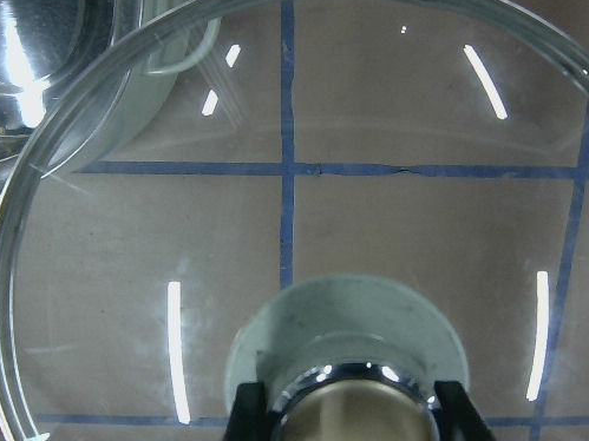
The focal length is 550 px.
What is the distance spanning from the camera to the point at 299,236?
45.3cm

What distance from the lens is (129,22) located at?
28.3 centimetres

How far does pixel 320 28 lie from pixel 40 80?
0.201 m

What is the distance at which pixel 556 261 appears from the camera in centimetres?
45.7

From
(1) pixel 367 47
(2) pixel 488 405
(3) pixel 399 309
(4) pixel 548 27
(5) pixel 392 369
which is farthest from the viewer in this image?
(2) pixel 488 405

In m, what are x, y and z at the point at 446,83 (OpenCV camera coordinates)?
(0.114, -0.103, 0.406)

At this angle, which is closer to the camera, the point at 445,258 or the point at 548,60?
the point at 548,60

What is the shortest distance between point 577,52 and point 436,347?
10.9 centimetres

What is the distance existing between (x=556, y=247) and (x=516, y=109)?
0.409 feet

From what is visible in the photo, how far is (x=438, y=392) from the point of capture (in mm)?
149

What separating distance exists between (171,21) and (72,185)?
0.310 metres

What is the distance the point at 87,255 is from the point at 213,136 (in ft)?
0.459

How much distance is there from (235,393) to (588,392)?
0.418 meters

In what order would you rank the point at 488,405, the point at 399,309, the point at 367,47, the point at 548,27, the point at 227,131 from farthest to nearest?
the point at 488,405
the point at 227,131
the point at 367,47
the point at 548,27
the point at 399,309

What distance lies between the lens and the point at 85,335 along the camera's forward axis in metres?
0.432

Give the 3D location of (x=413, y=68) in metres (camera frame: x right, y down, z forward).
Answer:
(0.088, -0.113, 0.404)

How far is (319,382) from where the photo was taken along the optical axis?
133 millimetres

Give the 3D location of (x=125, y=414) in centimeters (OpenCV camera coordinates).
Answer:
(-13.2, 15.2, 43.6)

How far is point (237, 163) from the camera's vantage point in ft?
1.441

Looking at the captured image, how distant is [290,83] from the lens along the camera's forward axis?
42.0 centimetres

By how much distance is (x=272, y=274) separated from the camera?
1.517 ft

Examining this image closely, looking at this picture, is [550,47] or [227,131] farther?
[227,131]

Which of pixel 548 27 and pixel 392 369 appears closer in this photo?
pixel 392 369
